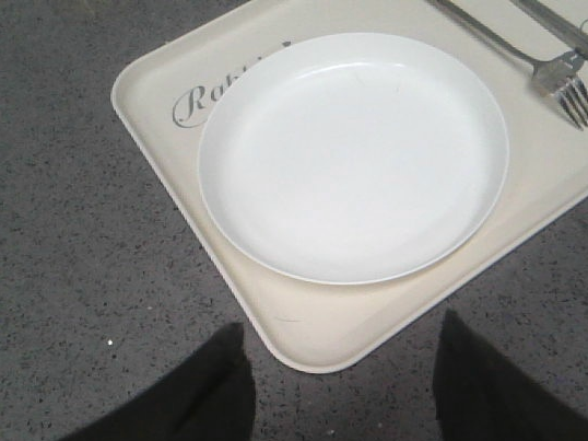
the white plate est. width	18.4 cm
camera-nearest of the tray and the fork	the tray
